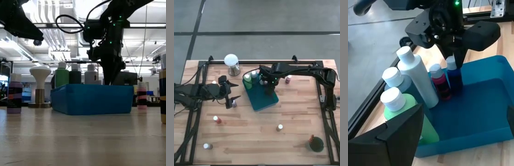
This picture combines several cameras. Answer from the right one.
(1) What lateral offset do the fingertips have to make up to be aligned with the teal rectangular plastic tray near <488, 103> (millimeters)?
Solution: 74 millimeters to the right
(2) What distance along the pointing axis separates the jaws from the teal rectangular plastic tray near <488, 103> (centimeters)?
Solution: 21.9 centimeters
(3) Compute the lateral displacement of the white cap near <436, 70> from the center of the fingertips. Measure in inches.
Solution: 1.7 inches to the left
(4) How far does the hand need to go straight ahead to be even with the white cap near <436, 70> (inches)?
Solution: 8.3 inches
